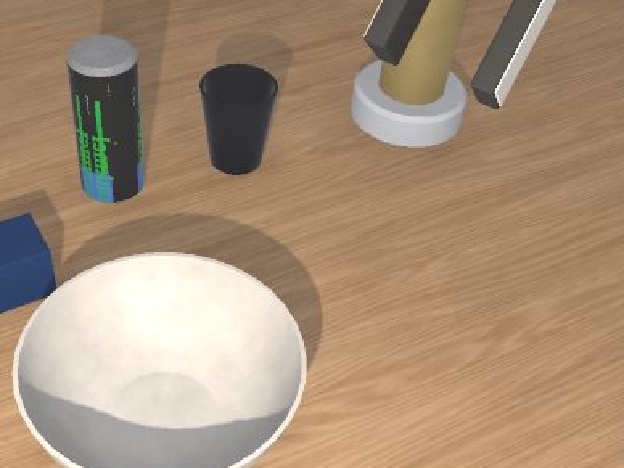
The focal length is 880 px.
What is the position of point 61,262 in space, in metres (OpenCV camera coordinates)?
(-0.194, 0.023, 0.668)

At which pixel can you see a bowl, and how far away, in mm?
[160, 373], 598 mm

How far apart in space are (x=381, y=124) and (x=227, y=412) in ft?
1.08

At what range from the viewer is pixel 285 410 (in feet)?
1.76

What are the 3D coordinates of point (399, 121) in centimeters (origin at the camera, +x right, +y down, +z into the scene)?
(7.7, -10.0, 78.7)

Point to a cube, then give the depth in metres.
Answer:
[13, 262], 0.602 metres

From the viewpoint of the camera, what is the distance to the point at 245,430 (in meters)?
0.56

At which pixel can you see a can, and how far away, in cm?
[106, 118], 65.6 cm

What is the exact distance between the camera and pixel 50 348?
558 mm

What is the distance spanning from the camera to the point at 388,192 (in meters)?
0.76

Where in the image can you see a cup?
(237, 126)

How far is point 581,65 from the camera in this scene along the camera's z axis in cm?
93.5

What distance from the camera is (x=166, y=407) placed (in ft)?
1.90

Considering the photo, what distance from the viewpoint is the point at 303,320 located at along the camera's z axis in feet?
2.13

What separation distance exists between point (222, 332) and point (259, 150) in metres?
0.20

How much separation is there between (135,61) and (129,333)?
203 mm

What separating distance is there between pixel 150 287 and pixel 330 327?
5.42 inches

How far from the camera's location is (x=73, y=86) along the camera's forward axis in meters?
0.65
